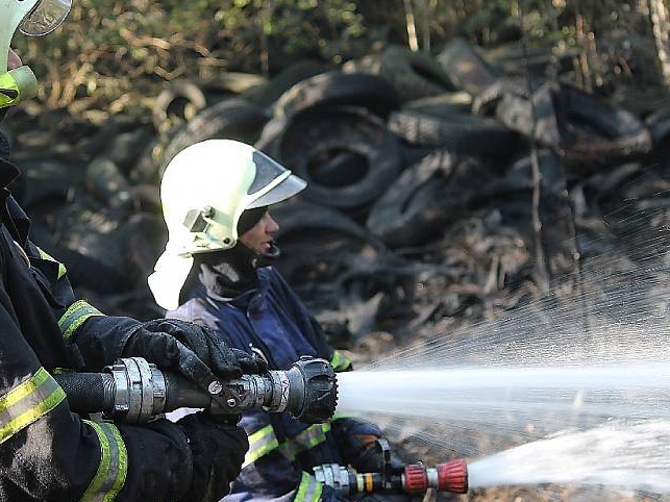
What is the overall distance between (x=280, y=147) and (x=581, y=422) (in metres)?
6.63

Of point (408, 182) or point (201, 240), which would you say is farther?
point (408, 182)

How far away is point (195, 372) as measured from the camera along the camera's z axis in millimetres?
2329

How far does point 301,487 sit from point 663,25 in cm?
925

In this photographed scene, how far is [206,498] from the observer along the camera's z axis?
2.41 metres

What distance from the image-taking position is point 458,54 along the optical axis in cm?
1184

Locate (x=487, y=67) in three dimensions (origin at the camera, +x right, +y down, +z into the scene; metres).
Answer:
(1.50, -1.82, 11.61)

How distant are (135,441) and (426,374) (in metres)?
1.46

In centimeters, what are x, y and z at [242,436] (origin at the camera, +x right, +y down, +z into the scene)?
(-20, 40, 250)

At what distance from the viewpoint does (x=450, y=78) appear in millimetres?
11737

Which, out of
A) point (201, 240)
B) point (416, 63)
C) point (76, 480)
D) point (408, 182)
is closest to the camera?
point (76, 480)

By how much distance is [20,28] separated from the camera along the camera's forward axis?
2568mm

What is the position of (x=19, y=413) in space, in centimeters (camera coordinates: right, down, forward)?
(-56, 29, 206)

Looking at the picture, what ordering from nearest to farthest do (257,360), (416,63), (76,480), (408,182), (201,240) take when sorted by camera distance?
(76,480) < (257,360) < (201,240) < (408,182) < (416,63)

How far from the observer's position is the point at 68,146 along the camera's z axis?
42.0 ft

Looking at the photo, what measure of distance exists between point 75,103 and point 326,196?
4.83 m

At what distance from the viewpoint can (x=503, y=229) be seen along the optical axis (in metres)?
9.52

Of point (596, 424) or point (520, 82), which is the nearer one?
point (596, 424)

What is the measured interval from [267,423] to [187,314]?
1.47 ft

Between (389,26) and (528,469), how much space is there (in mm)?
12194

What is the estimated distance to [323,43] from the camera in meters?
14.1

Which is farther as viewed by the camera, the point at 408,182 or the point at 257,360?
the point at 408,182

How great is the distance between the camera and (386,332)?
28.6ft
